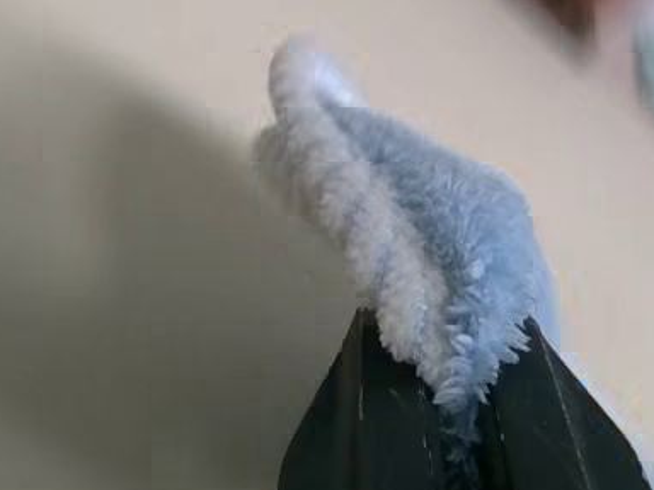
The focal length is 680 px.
Please tell me the depth of the surface at column 533, row 397 as seen from the camera. Measure in meters. Number only.
0.064
Judging from the image, how far is the surface at column 428, row 189 from the surface at column 326, row 125, in meters? Number only.
0.019
Estimate the real-world distance between the surface at column 467, row 324 and the surface at column 453, row 193. Measure in meters. Number only.
0.018
